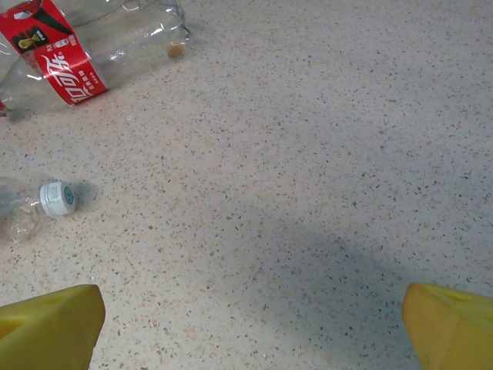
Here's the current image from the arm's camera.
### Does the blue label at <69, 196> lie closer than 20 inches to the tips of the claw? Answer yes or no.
Yes

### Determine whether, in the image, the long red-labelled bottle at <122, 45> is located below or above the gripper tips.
Above

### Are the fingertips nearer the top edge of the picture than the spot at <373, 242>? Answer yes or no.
No

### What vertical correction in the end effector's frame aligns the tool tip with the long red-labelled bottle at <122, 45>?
Up 66 millimeters

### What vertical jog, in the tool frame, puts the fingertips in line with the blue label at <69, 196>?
Down 55 millimeters

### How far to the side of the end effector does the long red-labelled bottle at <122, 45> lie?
Left 165 millimeters

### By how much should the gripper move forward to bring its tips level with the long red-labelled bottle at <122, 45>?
359 millimeters

